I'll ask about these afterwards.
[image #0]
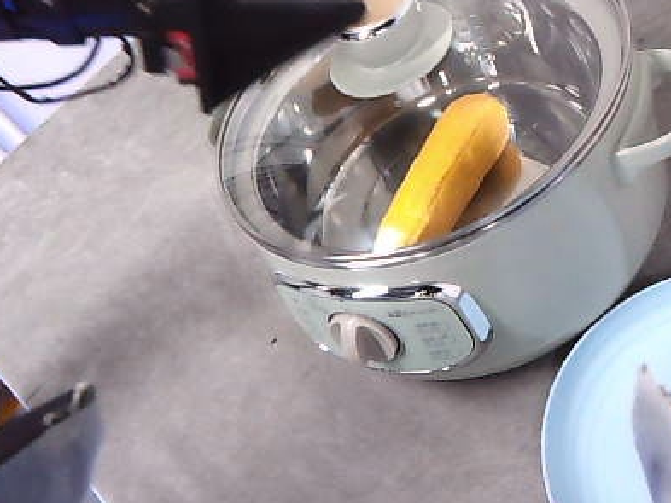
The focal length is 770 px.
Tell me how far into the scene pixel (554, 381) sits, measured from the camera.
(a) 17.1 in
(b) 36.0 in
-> a
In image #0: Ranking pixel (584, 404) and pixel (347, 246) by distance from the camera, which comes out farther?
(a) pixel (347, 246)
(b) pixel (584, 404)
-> a
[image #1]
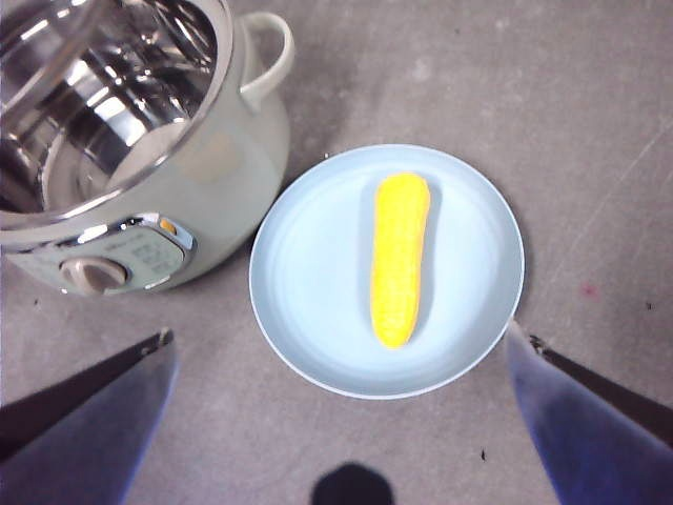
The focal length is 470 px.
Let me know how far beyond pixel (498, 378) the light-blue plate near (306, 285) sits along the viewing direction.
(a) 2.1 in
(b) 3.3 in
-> a
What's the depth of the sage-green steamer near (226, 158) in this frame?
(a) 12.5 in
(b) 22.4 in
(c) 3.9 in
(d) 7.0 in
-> a
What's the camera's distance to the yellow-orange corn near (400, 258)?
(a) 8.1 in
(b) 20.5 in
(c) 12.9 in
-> c
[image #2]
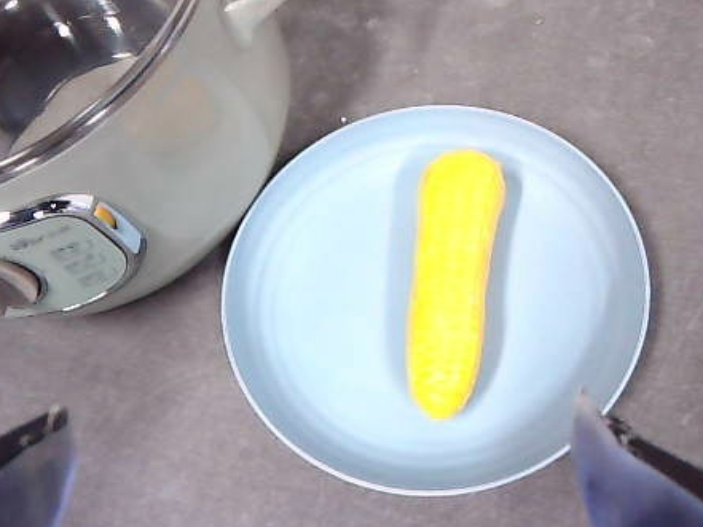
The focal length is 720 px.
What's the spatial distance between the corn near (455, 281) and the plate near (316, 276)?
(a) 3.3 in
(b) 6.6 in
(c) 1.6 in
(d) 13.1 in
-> a
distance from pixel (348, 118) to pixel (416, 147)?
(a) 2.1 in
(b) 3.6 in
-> a
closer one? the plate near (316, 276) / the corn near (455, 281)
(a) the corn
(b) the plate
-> a
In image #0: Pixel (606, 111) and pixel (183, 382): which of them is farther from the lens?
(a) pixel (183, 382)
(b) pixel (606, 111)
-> a
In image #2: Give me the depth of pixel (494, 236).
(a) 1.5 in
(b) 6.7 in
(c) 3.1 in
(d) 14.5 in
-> d
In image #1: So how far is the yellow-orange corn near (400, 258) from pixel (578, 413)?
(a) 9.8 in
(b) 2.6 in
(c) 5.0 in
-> a
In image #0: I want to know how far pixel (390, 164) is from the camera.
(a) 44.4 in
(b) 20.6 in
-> b
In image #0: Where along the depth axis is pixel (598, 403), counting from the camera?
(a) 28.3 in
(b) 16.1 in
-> b
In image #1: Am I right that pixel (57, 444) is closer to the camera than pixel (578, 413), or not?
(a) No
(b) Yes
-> b
